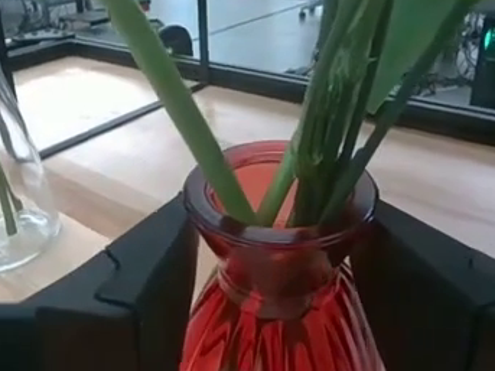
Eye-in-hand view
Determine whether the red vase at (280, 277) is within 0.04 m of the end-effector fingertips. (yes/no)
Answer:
Yes.
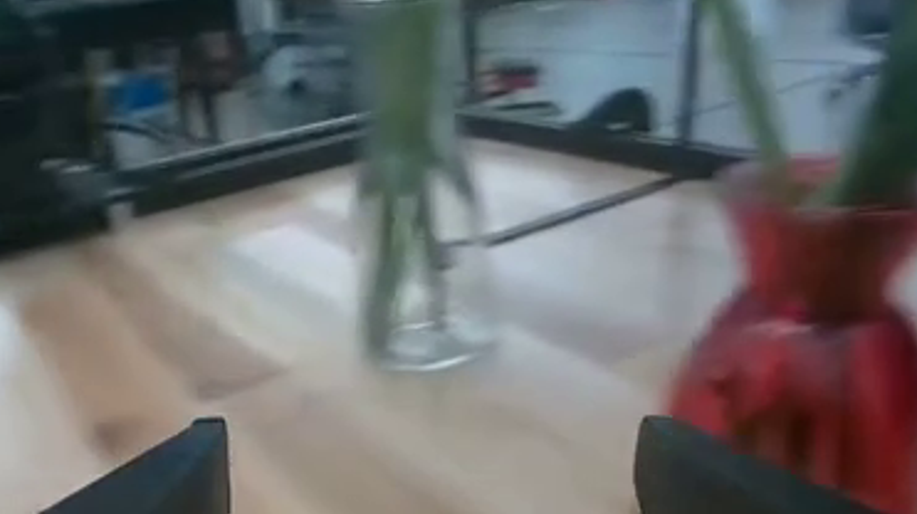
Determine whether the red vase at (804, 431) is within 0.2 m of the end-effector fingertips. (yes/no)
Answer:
Yes.
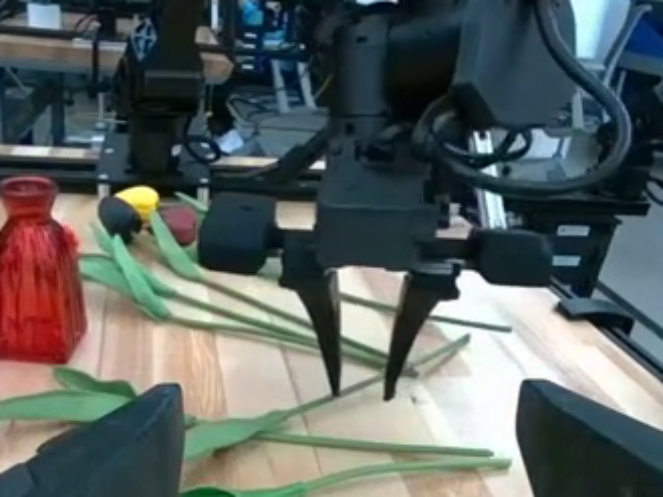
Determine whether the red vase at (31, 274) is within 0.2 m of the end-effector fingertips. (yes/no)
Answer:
No.
